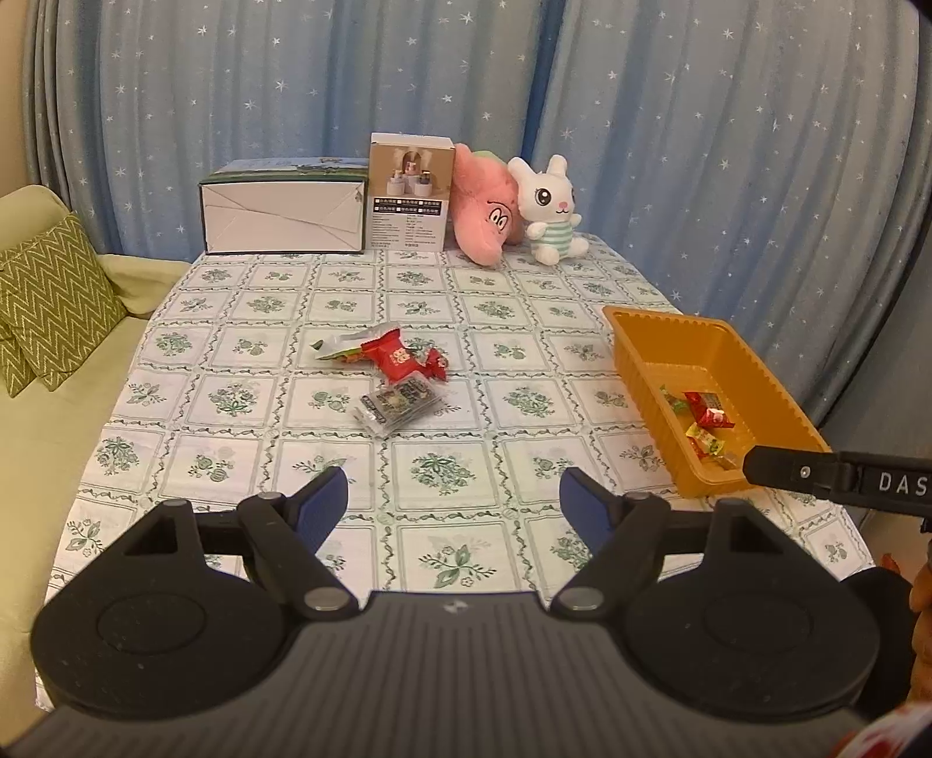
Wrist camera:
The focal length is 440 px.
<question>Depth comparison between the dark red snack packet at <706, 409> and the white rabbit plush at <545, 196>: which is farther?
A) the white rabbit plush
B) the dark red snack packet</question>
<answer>A</answer>
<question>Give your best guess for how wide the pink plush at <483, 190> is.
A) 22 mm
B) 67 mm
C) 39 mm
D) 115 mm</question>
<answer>D</answer>
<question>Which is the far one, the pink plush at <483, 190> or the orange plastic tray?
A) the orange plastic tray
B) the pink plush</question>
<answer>B</answer>
